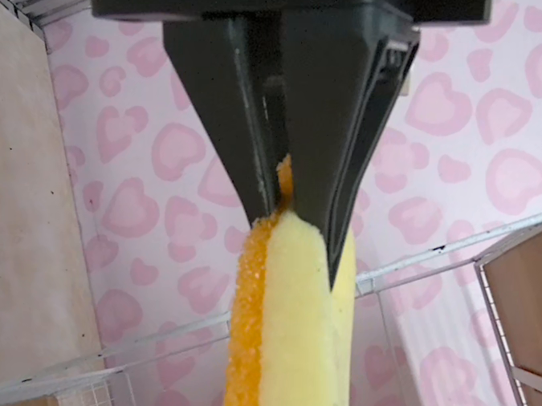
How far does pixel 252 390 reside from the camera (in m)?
0.09

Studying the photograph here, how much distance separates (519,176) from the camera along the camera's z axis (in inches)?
24.10

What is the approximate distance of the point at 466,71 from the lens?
65.0cm

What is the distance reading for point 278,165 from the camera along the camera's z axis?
0.16 metres

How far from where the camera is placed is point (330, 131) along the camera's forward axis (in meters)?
0.12

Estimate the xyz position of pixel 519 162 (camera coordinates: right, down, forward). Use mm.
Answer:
(285, -41, 616)

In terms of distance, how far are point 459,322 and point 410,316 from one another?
0.175ft

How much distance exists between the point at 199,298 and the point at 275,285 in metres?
0.54

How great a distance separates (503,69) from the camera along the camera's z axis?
0.64 meters

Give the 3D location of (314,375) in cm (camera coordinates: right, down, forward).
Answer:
(0.8, 2.9, 9.5)

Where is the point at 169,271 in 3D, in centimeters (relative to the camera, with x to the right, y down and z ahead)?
(-12.3, 8.1, 65.9)

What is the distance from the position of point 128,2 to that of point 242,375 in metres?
0.08

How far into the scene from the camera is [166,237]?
2.195ft

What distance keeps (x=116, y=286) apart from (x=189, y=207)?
128 millimetres

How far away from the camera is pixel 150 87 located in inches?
28.40

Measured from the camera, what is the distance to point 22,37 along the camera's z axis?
671 millimetres
